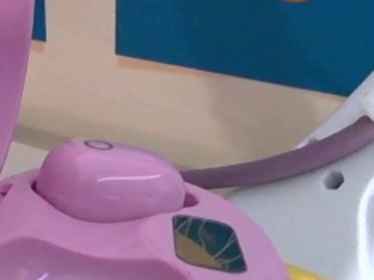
### Quick check: width of the seated earbud at pixel (102, 176)?
0.4in

### Say the depth of the seated earbud at pixel (102, 176).
3.3in

### How long is the seated earbud at pixel (102, 176) from one end to the other?
0.8in

